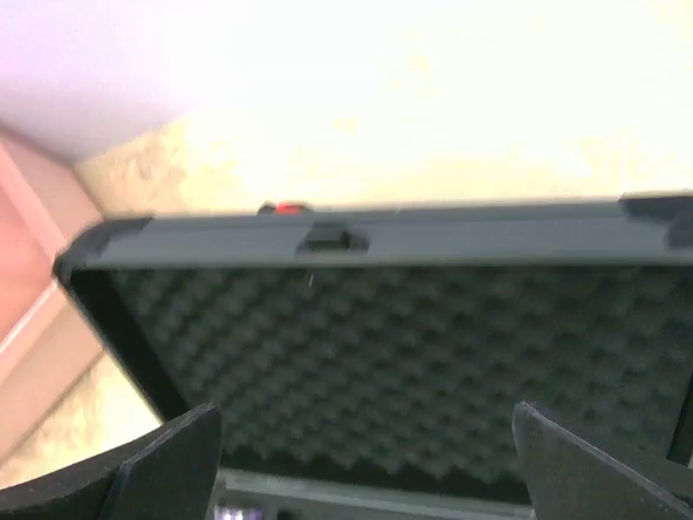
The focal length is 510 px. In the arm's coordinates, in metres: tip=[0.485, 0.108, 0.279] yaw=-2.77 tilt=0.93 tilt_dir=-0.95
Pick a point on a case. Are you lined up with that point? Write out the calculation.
Case: pixel (365, 328)
Where the gripper would land if lowered vertically: (453, 385)
Error right in the image ≈ -0.041 m
Error up in the image ≈ 0.032 m
Image right, in the arm's axes = (cos(yaw), sin(yaw)) = (cos(-2.77), sin(-2.77)) = (-0.932, -0.363)
Image up, in the arm's axes = (-sin(yaw), cos(yaw)) = (0.363, -0.932)
Move = error right × image right + error up × image up = -0.041 × (-0.932, -0.363) + 0.032 × (0.363, -0.932) = (0.050, -0.015) m
Target = tip + move = (0.485, 0.108) + (0.050, -0.015) = (0.535, 0.093) m
Length of the move = √(0.050² + (-0.015)²) = 0.052 m
Lined up (within 0.02 m)? 0.052 ≥ 0.02, so no
